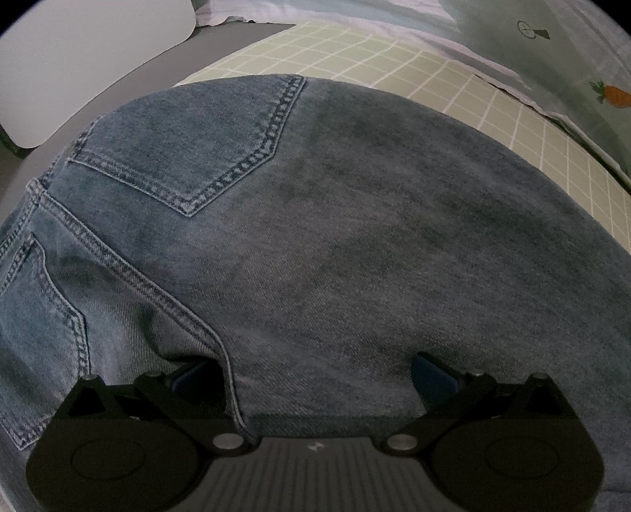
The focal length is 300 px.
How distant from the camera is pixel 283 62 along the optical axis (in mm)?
264

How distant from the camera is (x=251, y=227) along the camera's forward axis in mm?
163

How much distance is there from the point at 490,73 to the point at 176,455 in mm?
479

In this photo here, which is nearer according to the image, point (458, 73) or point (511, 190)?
point (511, 190)

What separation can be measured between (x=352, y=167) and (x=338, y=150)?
1.7 centimetres

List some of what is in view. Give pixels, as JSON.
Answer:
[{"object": "white board", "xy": [79, 51]}]

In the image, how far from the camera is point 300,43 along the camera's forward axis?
287 mm

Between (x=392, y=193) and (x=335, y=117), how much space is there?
0.233 feet

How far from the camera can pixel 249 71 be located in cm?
25.8

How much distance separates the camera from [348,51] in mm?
276

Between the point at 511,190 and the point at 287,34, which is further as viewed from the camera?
the point at 287,34

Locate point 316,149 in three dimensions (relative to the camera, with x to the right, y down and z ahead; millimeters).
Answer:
(-1, -91, 182)

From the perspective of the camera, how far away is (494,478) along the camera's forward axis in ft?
0.14

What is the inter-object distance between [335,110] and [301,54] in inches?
6.98

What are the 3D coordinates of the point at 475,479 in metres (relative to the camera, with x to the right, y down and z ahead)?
(0.031, 0.039, 0.043)

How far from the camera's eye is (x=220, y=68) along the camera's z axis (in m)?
0.27

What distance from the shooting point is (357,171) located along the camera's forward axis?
0.18 meters

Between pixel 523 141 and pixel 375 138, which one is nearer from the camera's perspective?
pixel 375 138
